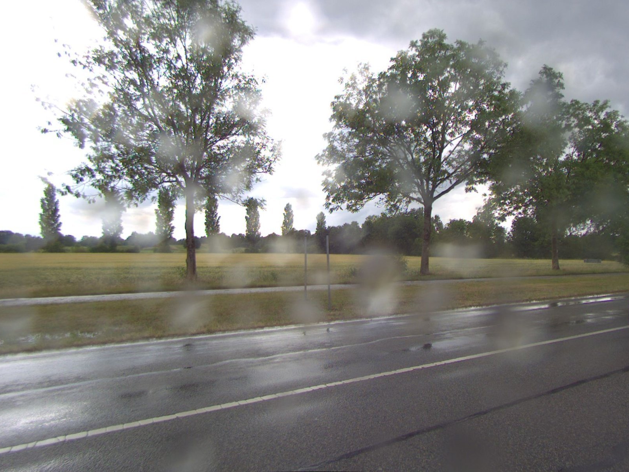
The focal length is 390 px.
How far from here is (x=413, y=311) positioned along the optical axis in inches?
381

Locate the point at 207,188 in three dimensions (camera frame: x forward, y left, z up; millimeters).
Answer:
(16428, 4525, 1910)

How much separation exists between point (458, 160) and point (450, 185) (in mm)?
3021

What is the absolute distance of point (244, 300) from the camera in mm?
10938

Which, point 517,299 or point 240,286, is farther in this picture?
point 240,286

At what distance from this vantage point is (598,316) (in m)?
5.45

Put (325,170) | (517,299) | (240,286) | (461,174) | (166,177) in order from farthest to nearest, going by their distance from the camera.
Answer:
(461,174) > (325,170) > (166,177) > (240,286) > (517,299)

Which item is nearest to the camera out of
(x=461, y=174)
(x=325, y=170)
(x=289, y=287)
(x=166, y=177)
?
(x=289, y=287)

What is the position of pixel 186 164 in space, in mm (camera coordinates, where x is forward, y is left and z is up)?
(16834, 5507, 2982)

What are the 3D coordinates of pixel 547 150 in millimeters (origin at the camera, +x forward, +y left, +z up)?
(16950, -10263, 3601)

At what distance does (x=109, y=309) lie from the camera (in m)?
9.31

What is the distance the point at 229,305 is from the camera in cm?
1035

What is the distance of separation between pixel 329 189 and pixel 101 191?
9586 millimetres

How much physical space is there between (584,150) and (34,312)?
29.9m

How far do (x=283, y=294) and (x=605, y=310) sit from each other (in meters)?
8.61

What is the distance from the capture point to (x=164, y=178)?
1741cm

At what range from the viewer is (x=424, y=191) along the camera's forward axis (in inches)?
903

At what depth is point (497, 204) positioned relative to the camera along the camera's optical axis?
30034 millimetres

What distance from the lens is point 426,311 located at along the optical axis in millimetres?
9489

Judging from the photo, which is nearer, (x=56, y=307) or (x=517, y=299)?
(x=56, y=307)

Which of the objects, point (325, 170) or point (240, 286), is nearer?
point (240, 286)

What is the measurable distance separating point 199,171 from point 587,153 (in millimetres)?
29144

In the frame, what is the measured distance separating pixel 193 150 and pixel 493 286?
12.8 metres
